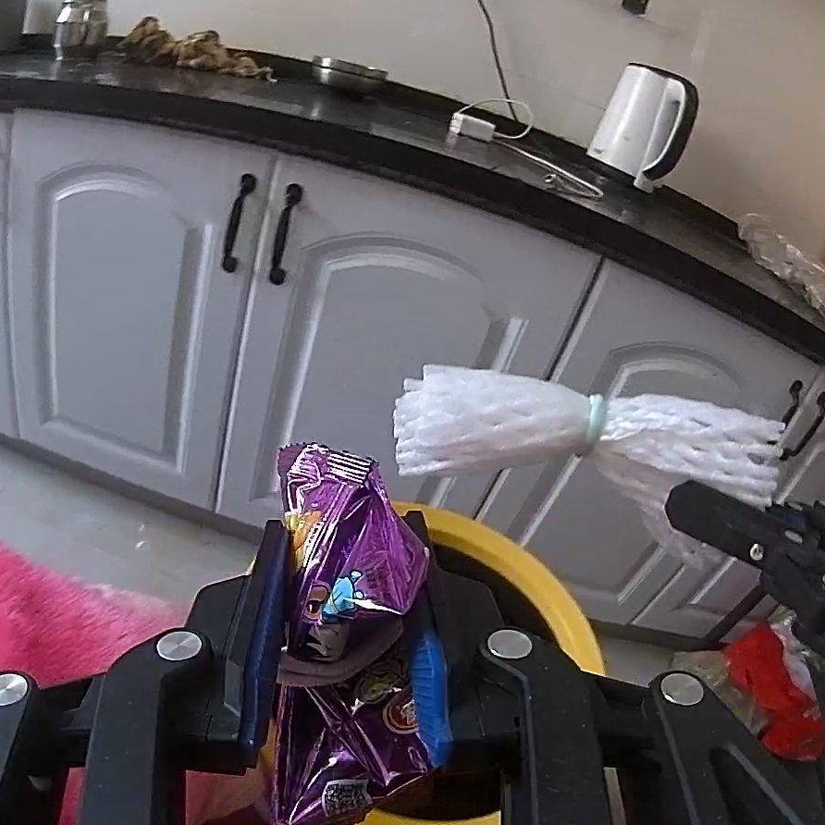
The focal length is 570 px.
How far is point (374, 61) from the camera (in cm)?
98.5
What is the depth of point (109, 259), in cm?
71.2
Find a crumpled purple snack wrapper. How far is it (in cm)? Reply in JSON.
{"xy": [351, 557], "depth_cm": 9.6}
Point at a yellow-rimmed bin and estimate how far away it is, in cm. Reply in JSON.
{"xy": [560, 603], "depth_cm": 40.5}
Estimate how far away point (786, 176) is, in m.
0.897
